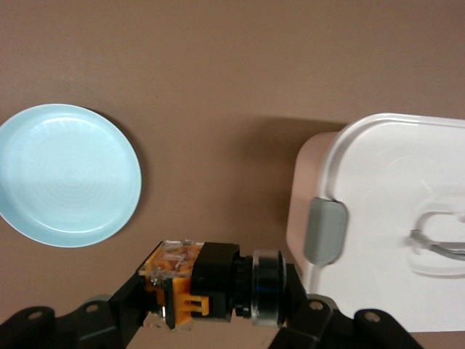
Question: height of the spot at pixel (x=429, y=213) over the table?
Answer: 15.5cm

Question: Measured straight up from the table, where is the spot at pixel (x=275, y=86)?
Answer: 0.0cm

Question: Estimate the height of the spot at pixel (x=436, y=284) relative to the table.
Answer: 15.5cm

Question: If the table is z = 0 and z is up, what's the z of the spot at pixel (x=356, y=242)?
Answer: 15.5cm

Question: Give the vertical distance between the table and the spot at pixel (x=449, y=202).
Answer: 15.5cm

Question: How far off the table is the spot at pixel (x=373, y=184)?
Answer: 15.5cm

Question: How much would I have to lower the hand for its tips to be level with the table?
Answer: 24.7cm

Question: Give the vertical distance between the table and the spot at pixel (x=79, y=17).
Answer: 0.0cm

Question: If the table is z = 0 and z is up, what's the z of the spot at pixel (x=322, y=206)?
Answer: 15.6cm

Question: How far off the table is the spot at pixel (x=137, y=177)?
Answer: 1.6cm

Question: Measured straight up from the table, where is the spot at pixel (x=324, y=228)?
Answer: 15.9cm

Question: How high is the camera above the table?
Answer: 39.6cm

